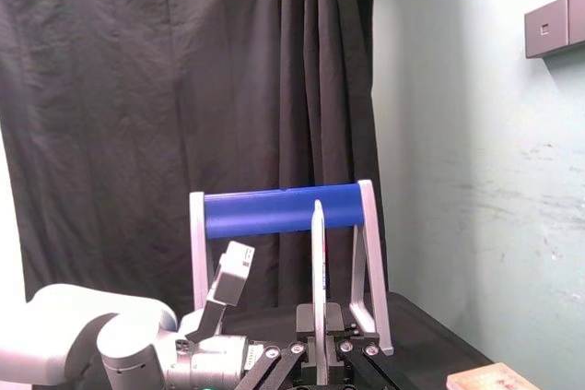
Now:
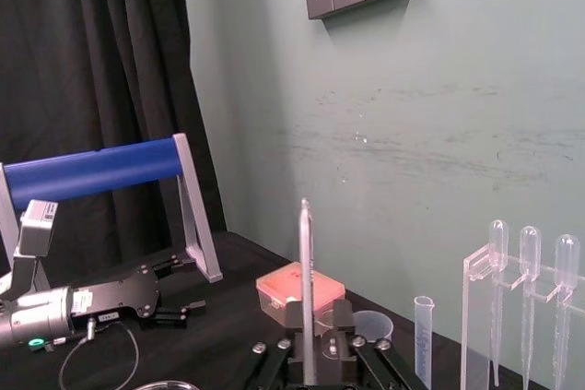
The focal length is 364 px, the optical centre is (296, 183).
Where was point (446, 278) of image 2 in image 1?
out of view
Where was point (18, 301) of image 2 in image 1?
[200, 343]
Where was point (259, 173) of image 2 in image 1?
[430, 229]
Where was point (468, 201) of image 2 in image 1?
out of view
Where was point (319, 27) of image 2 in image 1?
[537, 67]
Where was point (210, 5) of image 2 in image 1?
[396, 50]
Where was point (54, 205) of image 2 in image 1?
[251, 250]
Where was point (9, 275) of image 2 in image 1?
[198, 314]
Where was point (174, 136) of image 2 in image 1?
[359, 183]
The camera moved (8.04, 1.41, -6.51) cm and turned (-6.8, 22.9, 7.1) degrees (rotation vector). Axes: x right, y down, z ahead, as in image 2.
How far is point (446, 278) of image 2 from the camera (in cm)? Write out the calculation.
Match in image 1: out of view, so can't triangulate
Depth ≈ 77.0 cm
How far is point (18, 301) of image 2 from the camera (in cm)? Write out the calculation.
Match in image 1: (200, 343)
Lens distortion: small
Without the rotation = (200, 343) rotated by (6.8, -22.9, -7.1) degrees = (49, 341)
Parallax in y = 341 - 301 = 40 px
Pixels from centre = 341 - 183 = 158 px
Depth = (focal length · move down - pixels from centre · move ahead) / parallax = (364 · 1.41 - 158 · (-6.51)) / 40 = (513.24 - (-1028.58)) / 40 = 1541.82 / 40 = 38.5 cm
